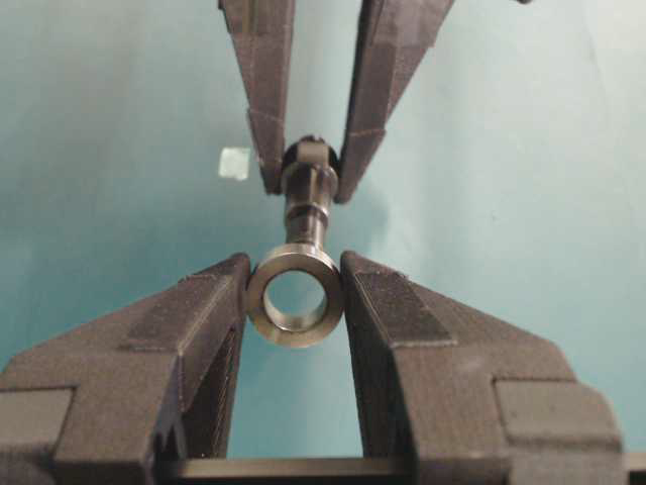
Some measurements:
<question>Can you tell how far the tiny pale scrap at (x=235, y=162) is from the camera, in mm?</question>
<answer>242 mm</answer>
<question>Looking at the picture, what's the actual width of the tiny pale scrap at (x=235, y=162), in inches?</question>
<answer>0.4 in</answer>
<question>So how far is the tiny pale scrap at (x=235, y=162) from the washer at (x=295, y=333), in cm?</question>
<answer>10.1 cm</answer>
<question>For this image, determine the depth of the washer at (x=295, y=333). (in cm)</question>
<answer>15.9 cm</answer>
